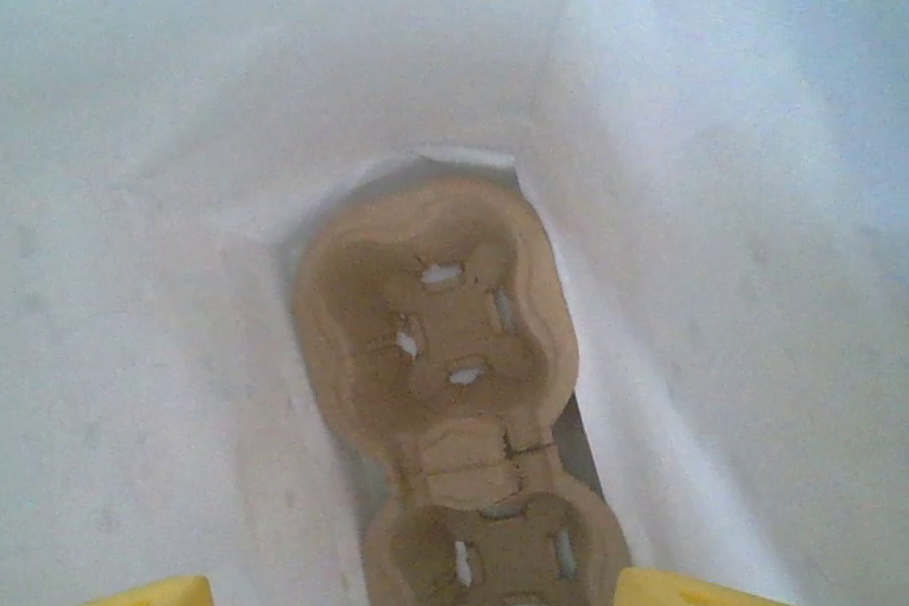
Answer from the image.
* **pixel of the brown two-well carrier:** <453, 465>
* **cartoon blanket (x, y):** Cartoon blanket not found.
